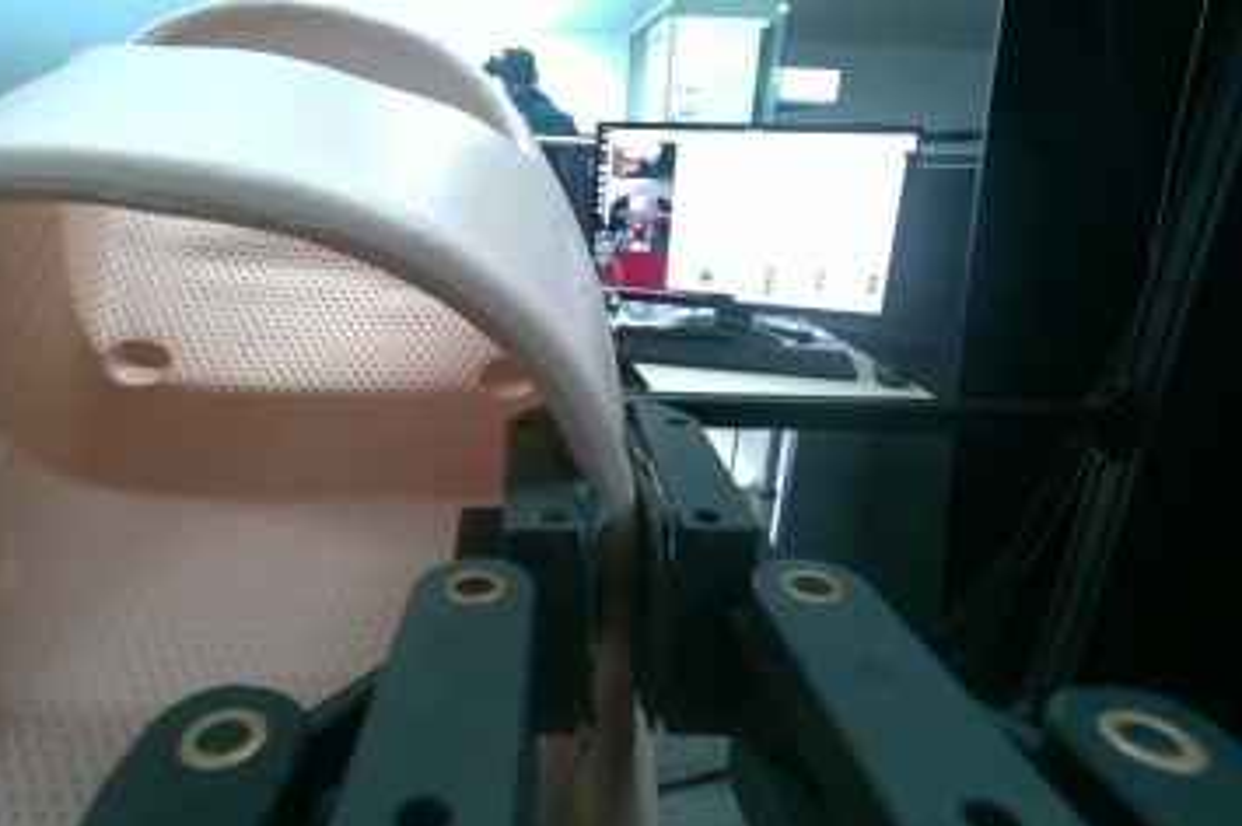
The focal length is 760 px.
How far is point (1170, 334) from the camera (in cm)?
94.1
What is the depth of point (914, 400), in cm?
100.6
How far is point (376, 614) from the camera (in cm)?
16.3
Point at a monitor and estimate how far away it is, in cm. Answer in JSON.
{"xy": [746, 211], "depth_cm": 151.6}
